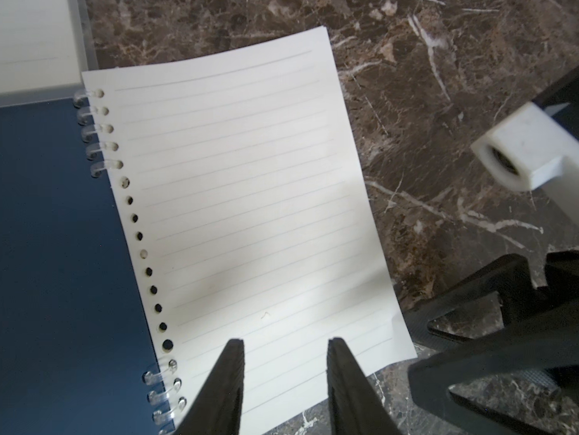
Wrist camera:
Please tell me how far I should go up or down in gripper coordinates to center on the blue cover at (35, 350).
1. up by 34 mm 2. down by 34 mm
2
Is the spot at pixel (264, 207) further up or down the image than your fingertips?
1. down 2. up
2
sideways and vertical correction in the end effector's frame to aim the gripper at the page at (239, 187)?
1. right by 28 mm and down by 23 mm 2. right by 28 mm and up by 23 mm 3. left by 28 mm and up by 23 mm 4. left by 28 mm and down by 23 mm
3
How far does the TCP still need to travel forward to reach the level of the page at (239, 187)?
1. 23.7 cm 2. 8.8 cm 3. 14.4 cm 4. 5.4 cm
2
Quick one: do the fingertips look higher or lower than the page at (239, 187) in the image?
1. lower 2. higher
1
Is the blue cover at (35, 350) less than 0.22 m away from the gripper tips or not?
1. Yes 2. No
1
